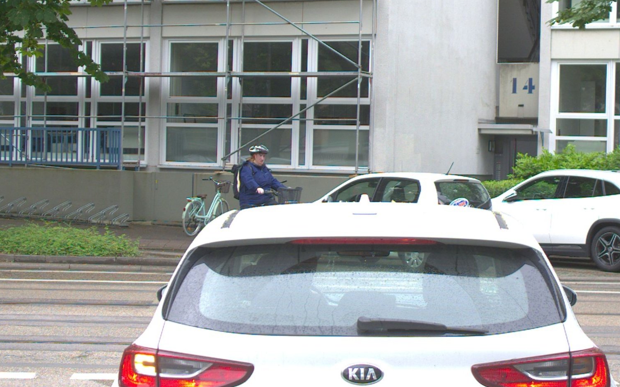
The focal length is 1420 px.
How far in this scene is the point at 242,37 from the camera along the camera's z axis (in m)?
31.5

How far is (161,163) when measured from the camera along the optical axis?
32398 millimetres

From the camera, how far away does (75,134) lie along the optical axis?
31.5 m

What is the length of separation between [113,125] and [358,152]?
20.5 feet

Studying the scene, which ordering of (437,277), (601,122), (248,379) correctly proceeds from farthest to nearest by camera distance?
(601,122), (437,277), (248,379)

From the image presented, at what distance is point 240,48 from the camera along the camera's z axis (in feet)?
100

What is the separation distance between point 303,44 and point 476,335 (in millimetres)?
26794

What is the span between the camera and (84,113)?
37956 mm

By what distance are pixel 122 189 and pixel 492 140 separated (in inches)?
398

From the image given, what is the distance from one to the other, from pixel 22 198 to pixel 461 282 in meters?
28.3

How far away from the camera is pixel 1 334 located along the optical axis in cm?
1230

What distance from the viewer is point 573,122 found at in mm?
36350

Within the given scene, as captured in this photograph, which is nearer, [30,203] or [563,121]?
[30,203]

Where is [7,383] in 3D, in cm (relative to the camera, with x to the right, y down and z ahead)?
(-212, 132, 997)

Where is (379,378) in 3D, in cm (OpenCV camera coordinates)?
(21, 55, 425)

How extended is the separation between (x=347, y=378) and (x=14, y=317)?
31.8 ft

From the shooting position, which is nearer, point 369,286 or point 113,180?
point 369,286

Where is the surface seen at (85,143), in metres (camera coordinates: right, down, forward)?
(-4.96, -1.10, 31.45)

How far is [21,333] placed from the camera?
1237 cm

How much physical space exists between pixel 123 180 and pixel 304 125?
13.5 feet

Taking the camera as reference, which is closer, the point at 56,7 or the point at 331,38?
the point at 56,7

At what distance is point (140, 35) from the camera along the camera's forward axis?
32.5 m

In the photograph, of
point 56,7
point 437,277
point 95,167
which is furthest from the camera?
point 95,167
